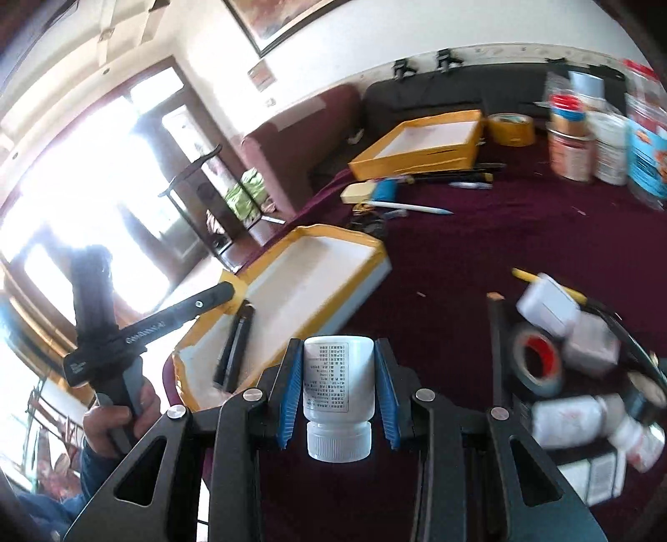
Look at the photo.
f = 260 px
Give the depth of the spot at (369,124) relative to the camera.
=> approximately 1463 mm
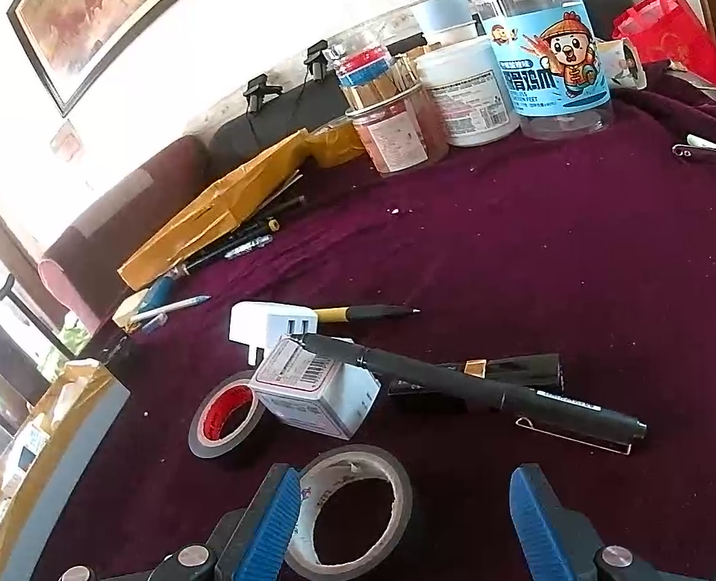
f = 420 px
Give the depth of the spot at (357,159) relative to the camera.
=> approximately 563 mm
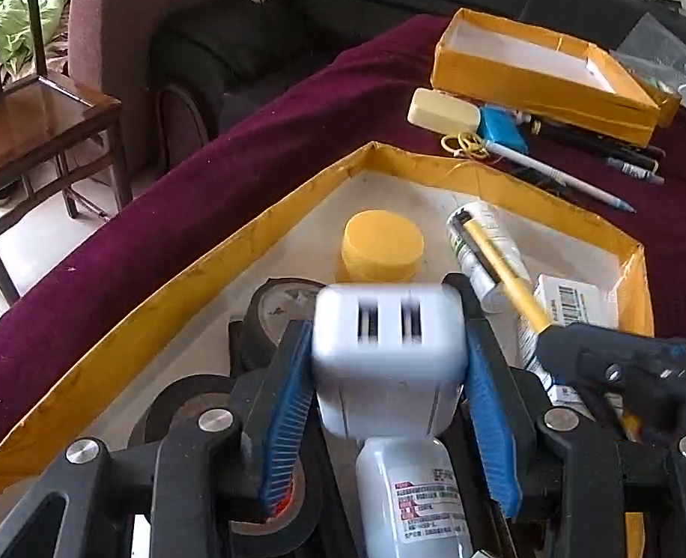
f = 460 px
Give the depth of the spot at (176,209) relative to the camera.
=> approximately 250 mm
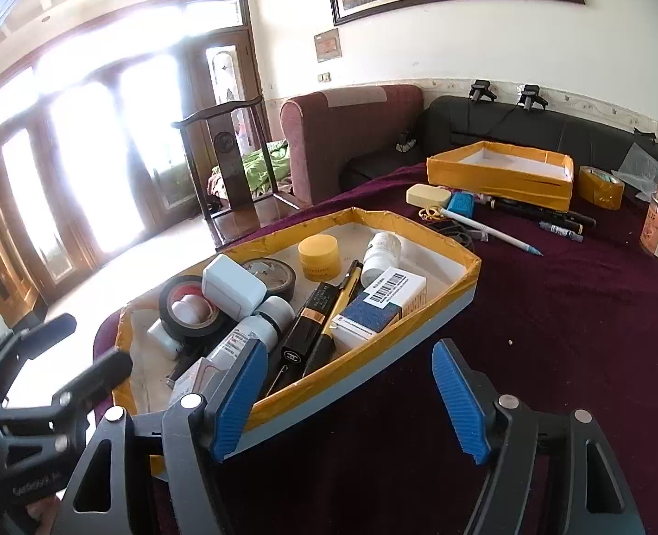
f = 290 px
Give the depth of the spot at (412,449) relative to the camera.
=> approximately 140 mm
